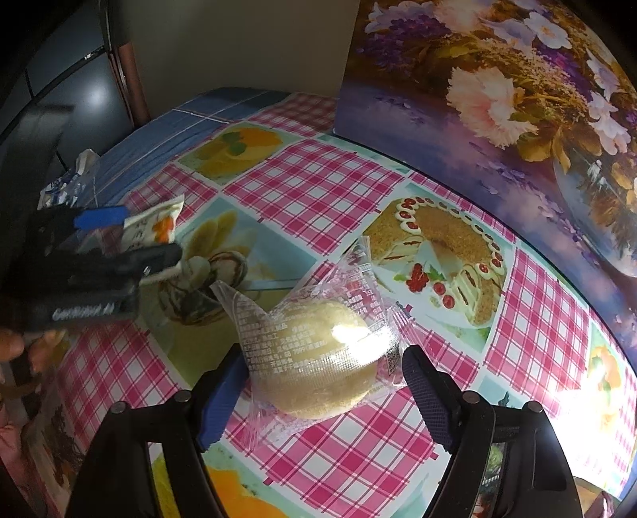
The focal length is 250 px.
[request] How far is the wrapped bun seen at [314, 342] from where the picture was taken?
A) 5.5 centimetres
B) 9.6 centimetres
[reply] B
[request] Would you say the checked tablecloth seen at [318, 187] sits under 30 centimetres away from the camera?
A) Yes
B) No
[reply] A
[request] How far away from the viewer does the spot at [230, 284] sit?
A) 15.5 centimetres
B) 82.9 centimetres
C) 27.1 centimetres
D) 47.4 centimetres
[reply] A
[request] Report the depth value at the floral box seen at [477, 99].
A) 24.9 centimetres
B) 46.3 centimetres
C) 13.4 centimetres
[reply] C
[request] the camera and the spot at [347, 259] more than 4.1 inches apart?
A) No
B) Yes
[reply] B
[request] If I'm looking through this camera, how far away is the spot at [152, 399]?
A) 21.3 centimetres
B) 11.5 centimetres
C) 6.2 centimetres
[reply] B
